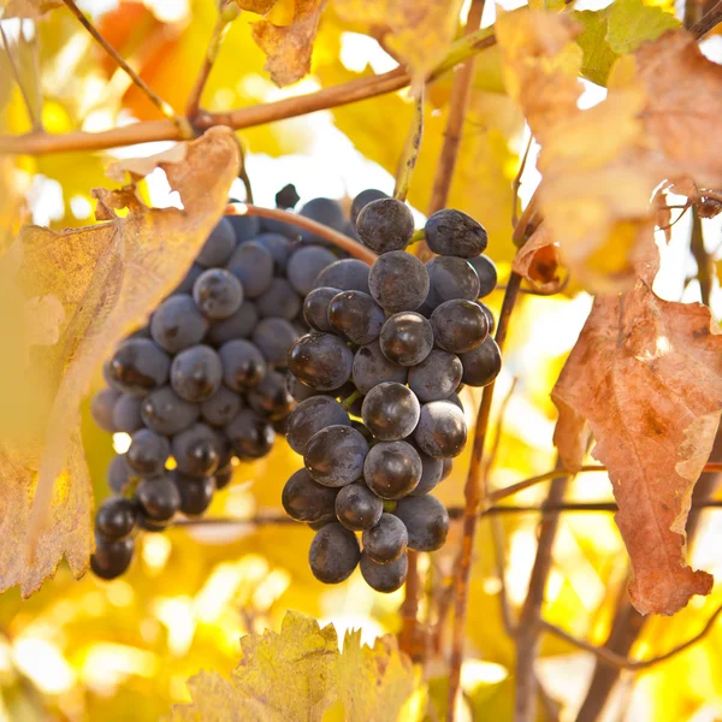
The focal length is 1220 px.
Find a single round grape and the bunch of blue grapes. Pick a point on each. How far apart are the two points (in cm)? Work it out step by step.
Single round grape: pixel (336, 455), depth ≈ 34.2 cm
Bunch of blue grapes: pixel (388, 389), depth ≈ 34.5 cm
Gap across the image ≈ 2.3 cm
Depth gap = 34.5 - 34.2 = 0.3 cm
Straight-line distance = √(gap across the image² + depth gap²) = √(2.3² + 0.3²) = 2.3 cm
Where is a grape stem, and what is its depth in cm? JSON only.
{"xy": [308, 226], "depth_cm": 43.6}
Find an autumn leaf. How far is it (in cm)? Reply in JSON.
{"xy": [646, 426], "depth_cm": 36.9}
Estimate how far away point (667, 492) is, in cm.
36.2
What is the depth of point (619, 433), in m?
0.373
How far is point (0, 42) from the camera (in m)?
0.457
